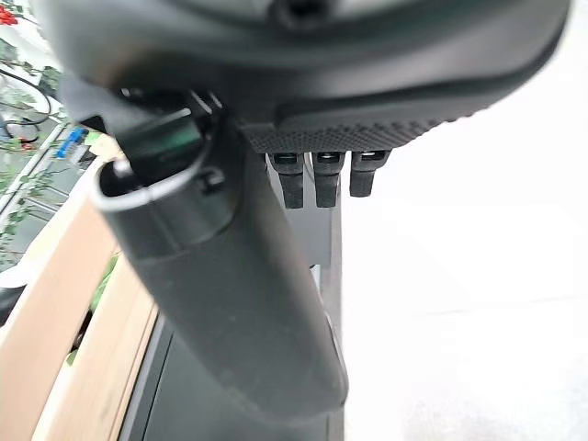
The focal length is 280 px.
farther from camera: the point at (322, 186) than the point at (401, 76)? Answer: yes
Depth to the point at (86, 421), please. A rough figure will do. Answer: 0.30 m
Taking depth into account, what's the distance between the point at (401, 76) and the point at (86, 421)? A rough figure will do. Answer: 0.42 m
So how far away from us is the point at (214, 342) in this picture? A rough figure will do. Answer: 0.07 m
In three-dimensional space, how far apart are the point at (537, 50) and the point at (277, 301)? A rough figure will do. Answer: 0.07 m
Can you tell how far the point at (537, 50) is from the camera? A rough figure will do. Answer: 0.04 m
